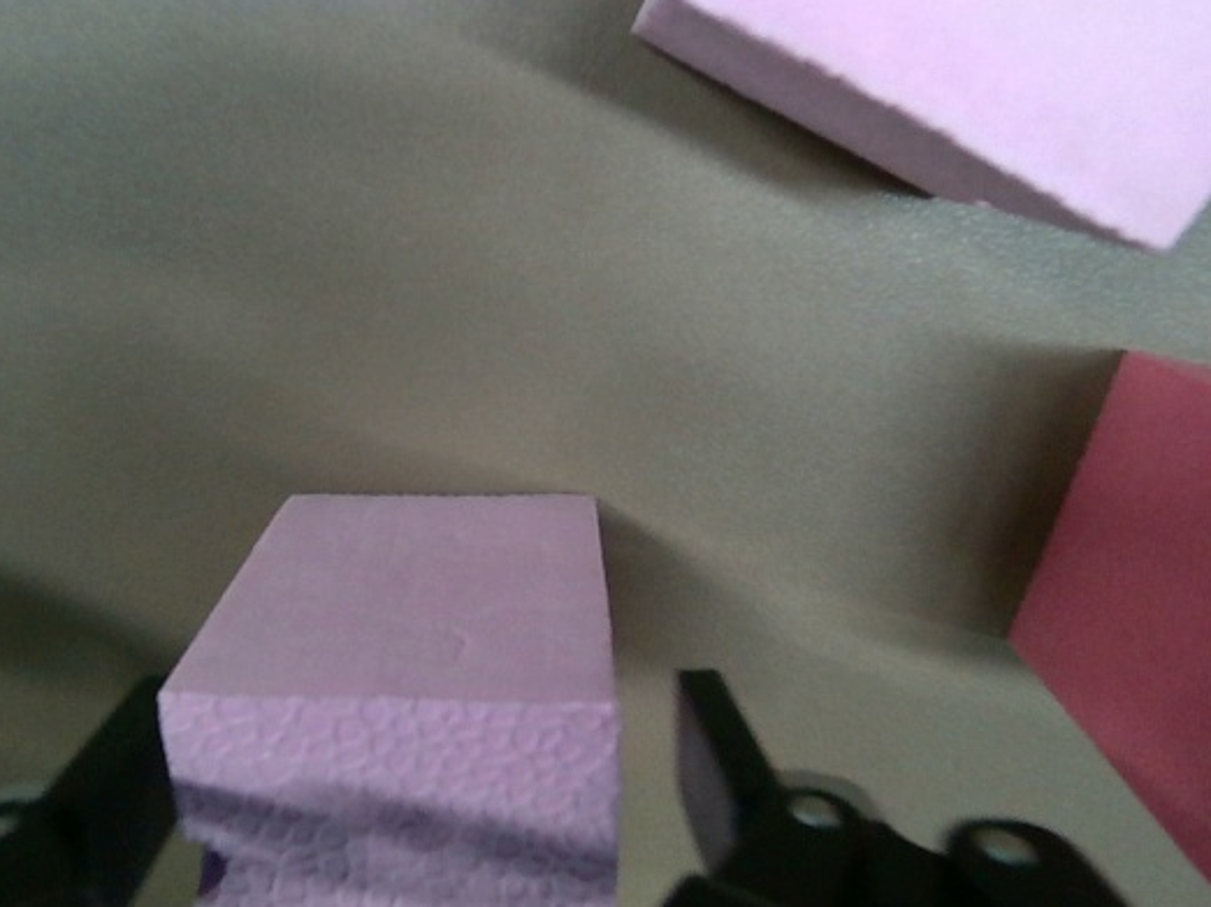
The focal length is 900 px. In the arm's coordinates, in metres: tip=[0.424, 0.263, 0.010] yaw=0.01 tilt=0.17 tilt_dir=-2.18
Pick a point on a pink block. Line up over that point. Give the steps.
Pink block: pixel (1124, 620)
Going straight down, the gripper lands at: (444, 647)
Offset right in the image ≈ 0.110 m
Offset up in the image ≈ 0.025 m
Image right, in the arm's axes = (cos(yaw), sin(yaw)) = (cos(0.01), sin(0.01)) = (1.000, 0.010)
Image up, in the arm's axes = (-sin(yaw), cos(yaw)) = (-0.010, 1.000)
Move = offset right × image right + offset up × image up = 0.110 × (1.000, 0.010) + 0.025 × (-0.010, 1.000) = (0.110, 0.026) m
New position = tip + move = (0.424, 0.263) + (0.110, 0.026) = (0.534, 0.289) m
Length of the move = √(0.110² + 0.026²) = 0.113 m
Already lined up (within 0.02 m)? 0.113 ≥ 0.02, so no
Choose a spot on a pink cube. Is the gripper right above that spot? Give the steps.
Pink cube: pixel (390, 724)
Going straight down, the gripper lands at: (444, 647)
Offset right in the image ≈ 0.004 m
Offset up in the image ≈ 0.033 m (measured parallel to the ground, though from here the point appears below the landing spot)
Image right, in the arm's axes = (cos(yaw), sin(yaw)) = (cos(0.01), sin(0.01)) = (1.000, 0.010)
Image up, in the arm's axes = (-sin(yaw), cos(yaw)) = (-0.010, 1.000)
Move = offset right × image right + offset up × image up = 0.004 × (1.000, 0.010) + 0.033 × (-0.010, 1.000) = (0.004, 0.033) m
New position = tip + move = (0.424, 0.263) + (0.004, 0.033) = (0.428, 0.296) m
Length of the move = √(0.004² + 0.033²) = 0.033 m
Lined up (within 0.02 m)? 0.033 ≥ 0.02, so no
